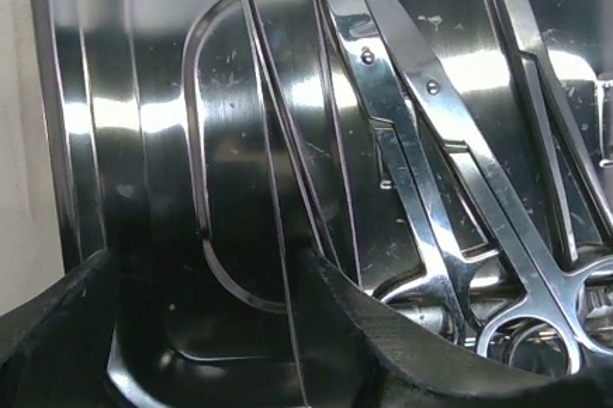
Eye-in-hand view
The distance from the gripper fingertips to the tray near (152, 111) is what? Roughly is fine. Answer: About 42 millimeters.
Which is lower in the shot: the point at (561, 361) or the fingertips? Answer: The point at (561, 361).
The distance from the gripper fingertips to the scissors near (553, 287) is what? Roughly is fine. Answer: About 92 millimeters.
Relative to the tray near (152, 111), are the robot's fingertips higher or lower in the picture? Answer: Lower.
